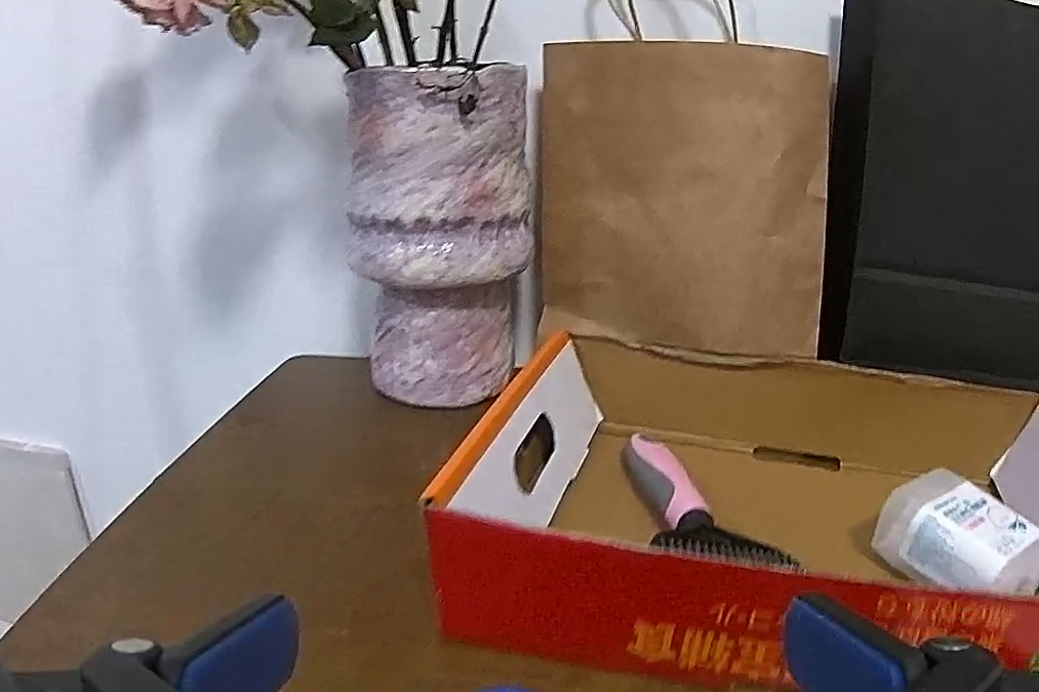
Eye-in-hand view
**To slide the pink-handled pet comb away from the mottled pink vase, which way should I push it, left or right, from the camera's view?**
Right

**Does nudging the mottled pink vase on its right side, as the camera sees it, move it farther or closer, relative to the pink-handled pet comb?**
Farther

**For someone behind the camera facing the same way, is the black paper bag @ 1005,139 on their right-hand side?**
Yes

